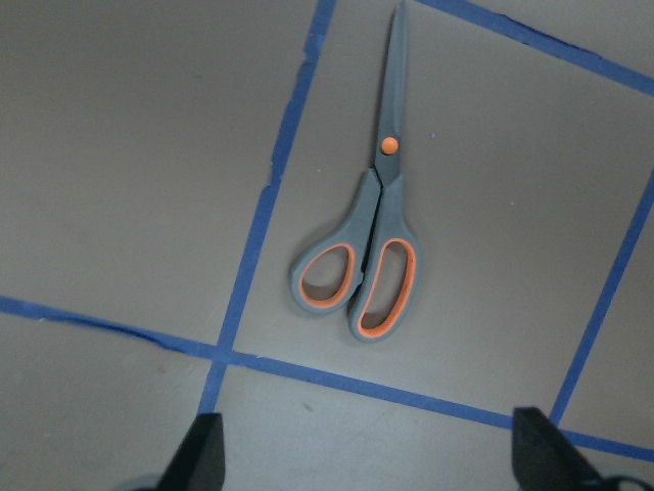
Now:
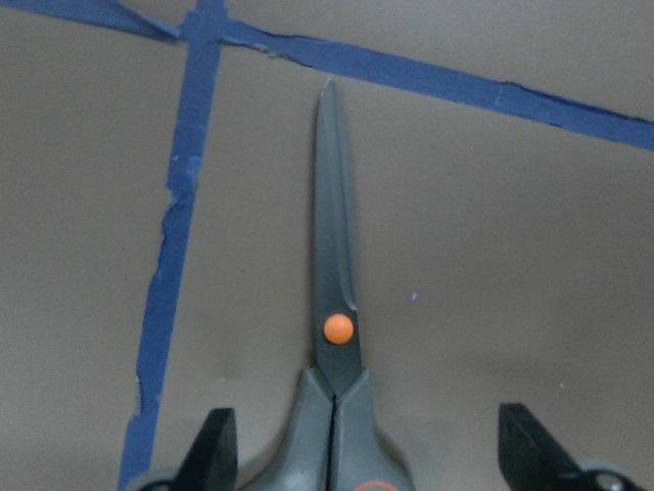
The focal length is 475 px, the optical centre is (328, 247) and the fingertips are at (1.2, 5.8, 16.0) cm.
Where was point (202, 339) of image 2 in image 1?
[310, 145]
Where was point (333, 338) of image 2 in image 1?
[386, 150]
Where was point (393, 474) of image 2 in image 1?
[409, 237]
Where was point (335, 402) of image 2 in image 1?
[382, 190]
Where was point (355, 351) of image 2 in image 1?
[397, 160]
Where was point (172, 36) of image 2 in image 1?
out of view
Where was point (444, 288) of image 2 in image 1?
[451, 133]
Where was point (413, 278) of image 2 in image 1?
[434, 125]
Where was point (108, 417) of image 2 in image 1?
[252, 184]
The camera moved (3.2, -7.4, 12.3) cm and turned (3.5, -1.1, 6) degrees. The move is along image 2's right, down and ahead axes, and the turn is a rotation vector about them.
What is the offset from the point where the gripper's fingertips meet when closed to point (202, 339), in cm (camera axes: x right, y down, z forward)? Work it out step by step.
In image 1: (310, 145)
Lens distortion: small
Without the rotation = (310, 145) rotated by (-3.5, 1.1, -6) degrees = (310, 177)
Shift in y = 177 − 339 = -162 px
Pixels from centre = 177 − 247 = -70 px
Depth = (focal length × move down − pixels from centre × move ahead) ÷ shift = (475 × (-7.4) − (-70) × 12.3) ÷ (-162) = (-3515 − (-861)) ÷ (-162) = -2654 ÷ (-162) = 16.4 cm
Right of the camera = (x − centre x) × depth ÷ focal length = (202 − 328) × 16.4 ÷ 475 = -4.4 cm
Down from the camera = (y − centre y) × depth ÷ focal length = (339 − 247) × 16.4 ÷ 475 = 3.2 cm
From the fingertips = (right, down, depth) − fingertips = (-4.4, 3.2, 16.4) − (1.2, 5.8, 16.0) = (-5.6, -2.6, 0.4) cm
Between the fingers? no
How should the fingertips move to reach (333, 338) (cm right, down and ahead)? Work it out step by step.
In image 1: (386, 150)
Lens distortion: small
Without the rotation = (386, 150) rotated by (-3.5, 1.1, -6) degrees = (386, 174)
Shift in y = 174 − 338 = -164 px
Pixels from centre = 174 − 247 = -73 px
Depth = (focal length × move down − pixels from centre × move ahead) ÷ shift = (475 × (-7.4) − (-73) × 12.3) ÷ (-164) = (-3515 − (-897.9)) ÷ (-164) = -2617.1 ÷ (-164) = 16.0 cm
Right of the camera = (x − centre x) × depth ÷ focal length = (333 − 328) × 16.0 ÷ 475 = 0.2 cm
Down from the camera = (y − centre y) × depth ÷ focal length = (338 − 247) × 16.0 ÷ 475 = 3.1 cm
From the fingertips = (right, down, depth) − fingertips = (0.2, 3.1, 16.0) − (1.2, 5.8, 16.0) = (-1.0, -2.7, 0.0) cm
Between the fingers? no
